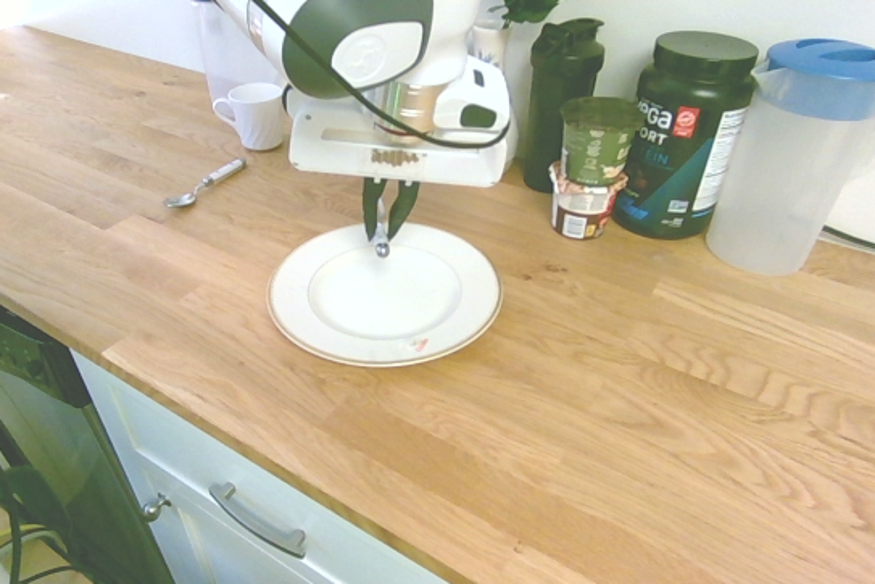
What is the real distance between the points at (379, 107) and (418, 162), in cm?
8.1
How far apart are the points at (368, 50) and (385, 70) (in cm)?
2.3
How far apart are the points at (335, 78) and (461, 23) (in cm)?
11.0
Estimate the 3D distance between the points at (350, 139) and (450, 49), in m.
0.127
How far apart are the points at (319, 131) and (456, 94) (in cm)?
12.6
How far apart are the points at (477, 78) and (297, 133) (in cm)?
16.0
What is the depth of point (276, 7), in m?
0.389
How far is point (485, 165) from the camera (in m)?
0.577
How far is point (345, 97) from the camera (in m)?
0.539
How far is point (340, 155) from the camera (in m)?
0.570
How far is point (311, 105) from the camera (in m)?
0.531
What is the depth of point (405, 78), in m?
0.480
